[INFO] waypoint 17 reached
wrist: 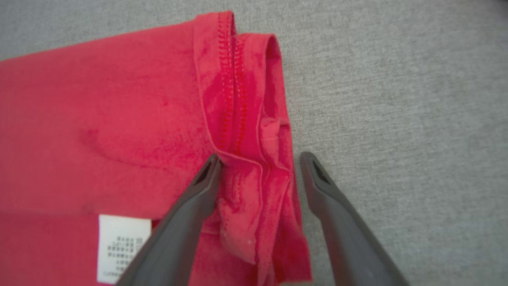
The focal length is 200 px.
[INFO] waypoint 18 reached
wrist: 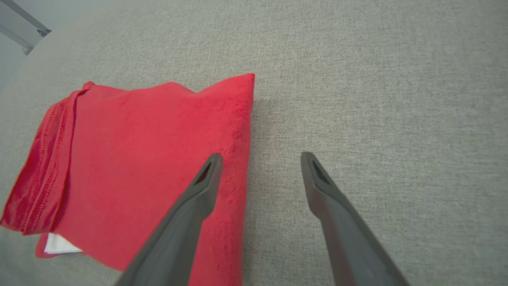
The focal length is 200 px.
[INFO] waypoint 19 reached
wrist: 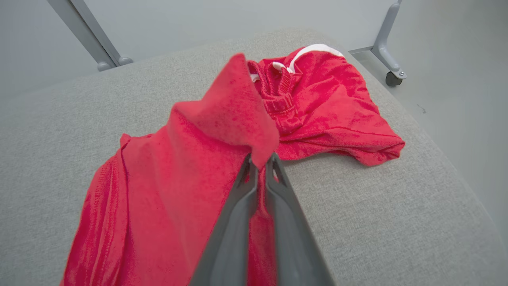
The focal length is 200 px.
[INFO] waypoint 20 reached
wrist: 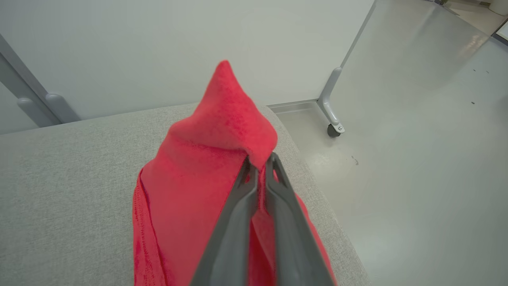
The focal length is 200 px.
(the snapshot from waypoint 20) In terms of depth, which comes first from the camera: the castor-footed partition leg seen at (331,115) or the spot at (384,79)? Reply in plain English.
The castor-footed partition leg seen at (331,115) is closer.

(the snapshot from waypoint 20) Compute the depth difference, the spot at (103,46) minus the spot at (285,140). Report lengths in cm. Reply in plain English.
6.8 centimeters more distance.

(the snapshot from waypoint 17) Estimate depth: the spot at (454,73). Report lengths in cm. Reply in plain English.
Estimated at 9.6 centimeters.

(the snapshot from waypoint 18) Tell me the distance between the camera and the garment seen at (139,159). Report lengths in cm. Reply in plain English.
Looks like 14.4 centimeters.

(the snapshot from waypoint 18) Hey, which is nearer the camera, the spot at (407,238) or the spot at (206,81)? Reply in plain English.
The spot at (407,238) is nearer the lens.

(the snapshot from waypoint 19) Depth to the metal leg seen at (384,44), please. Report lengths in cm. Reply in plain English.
82.5 centimeters, roughly.

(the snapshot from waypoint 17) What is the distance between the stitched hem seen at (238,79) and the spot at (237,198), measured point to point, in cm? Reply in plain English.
About 5.5 centimeters apart.

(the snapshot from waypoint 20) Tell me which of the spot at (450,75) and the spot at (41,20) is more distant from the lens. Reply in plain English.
The spot at (450,75), it's more distant.

